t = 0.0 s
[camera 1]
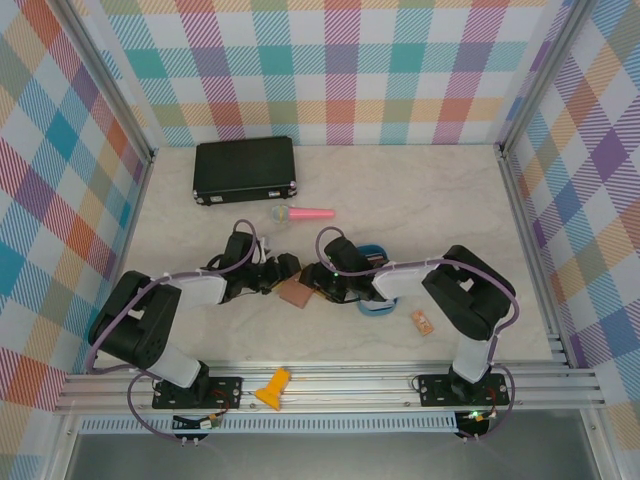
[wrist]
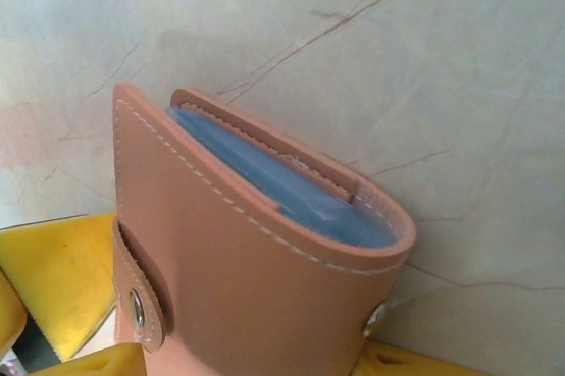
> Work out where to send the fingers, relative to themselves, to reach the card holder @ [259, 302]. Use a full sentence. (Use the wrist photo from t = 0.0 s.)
To touch the card holder @ [259, 302], the robot must shift its gripper 0.1 inches to the right, 1.1 inches up and 0.4 inches back.
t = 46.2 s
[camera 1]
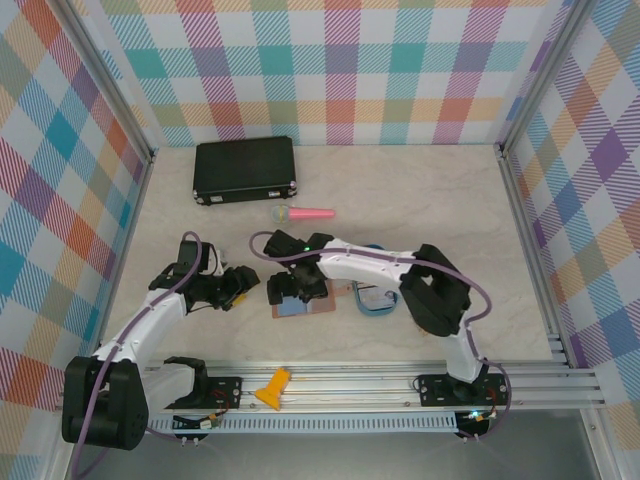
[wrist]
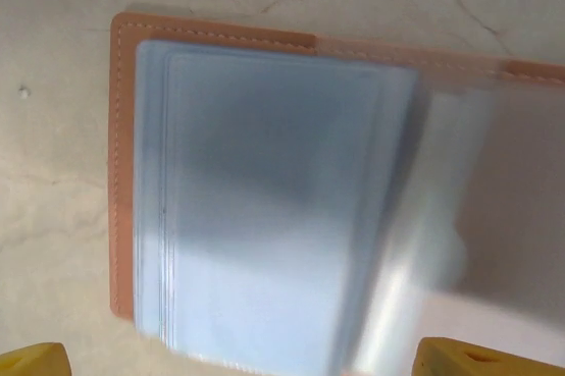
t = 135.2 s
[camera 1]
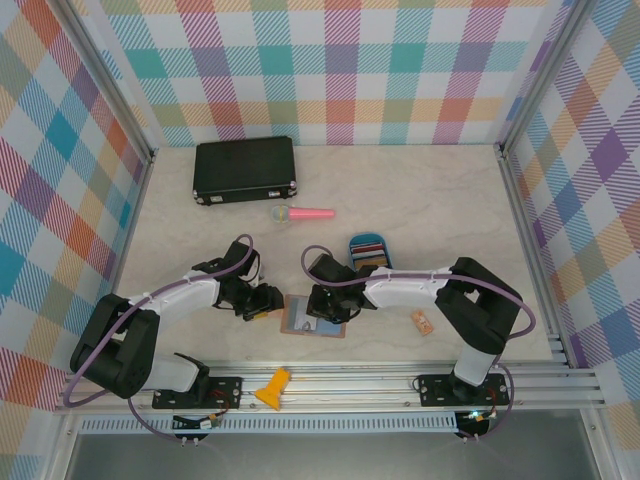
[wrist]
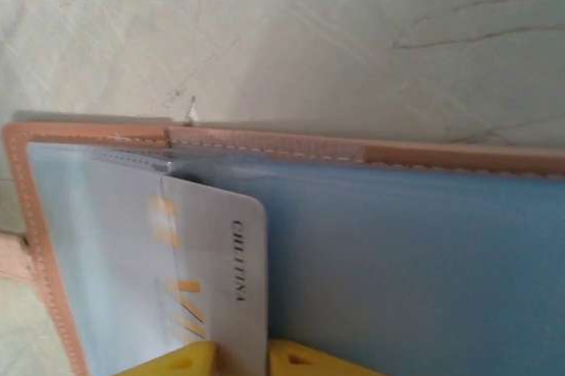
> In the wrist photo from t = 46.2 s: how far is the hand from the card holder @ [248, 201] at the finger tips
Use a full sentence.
The card holder @ [248, 201] is located 1.7 inches from the end effector's fingertips.
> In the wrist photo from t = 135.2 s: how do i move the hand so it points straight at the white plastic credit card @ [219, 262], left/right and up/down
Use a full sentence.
To point right at the white plastic credit card @ [219, 262], I need to shift 0.2 inches to the left and 1.0 inches up.
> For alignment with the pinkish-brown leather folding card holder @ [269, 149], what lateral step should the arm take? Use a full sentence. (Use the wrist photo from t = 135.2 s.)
Seen from the wrist camera, the pinkish-brown leather folding card holder @ [269, 149] is offset from the fingertips by 0.2 inches to the right.
